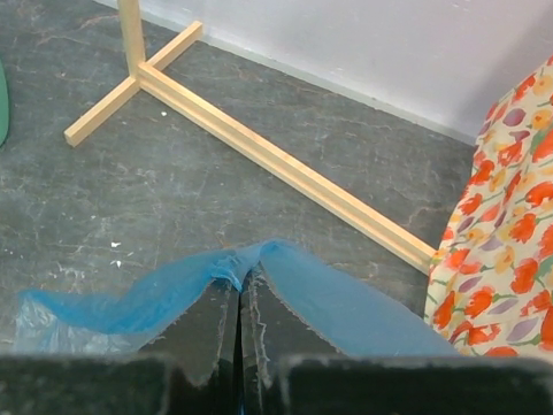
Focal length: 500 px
<question>Give an estimate of the distance between the spot at pixel (451, 248) and the spot at pixel (333, 250). Report lengths in inches.</question>
<answer>5.3 inches</answer>
<question>Give an estimate of the distance between the spot at pixel (28, 13) and the spot at pixel (402, 397). Report lengths in inches.</question>
<answer>33.7 inches</answer>
<question>Give an estimate of the distance between the spot at pixel (337, 86) and the spot at pixel (460, 343). Report lengths in inches.</question>
<answer>17.0 inches</answer>
<question>Which is nearer to the camera, would you say: the spot at pixel (460, 343) or the spot at pixel (402, 397)?</question>
<answer>the spot at pixel (402, 397)</answer>
